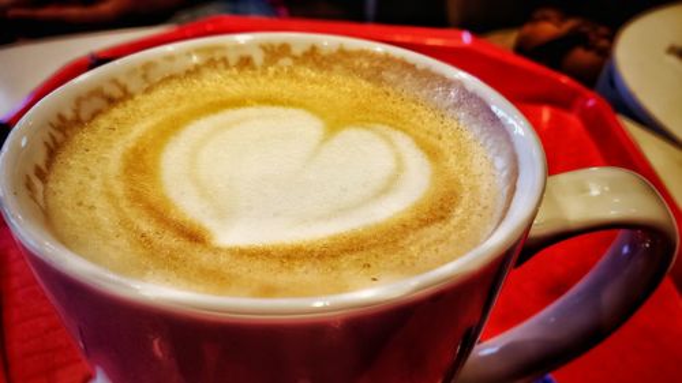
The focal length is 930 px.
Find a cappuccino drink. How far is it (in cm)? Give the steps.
Position in the image: (276, 175)
Opposite edges: (42, 191), (497, 162)
Apparent size = √((497 - 42)² + (191 - 162)²) = 456 px
Actual size ≈ 8.8 cm
Distance from the camera = focal length × actual size / apparent size = 930 × 8.8 / 456 = 17.9 cm
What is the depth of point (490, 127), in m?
0.191
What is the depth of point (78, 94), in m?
0.188
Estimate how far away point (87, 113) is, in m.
0.192
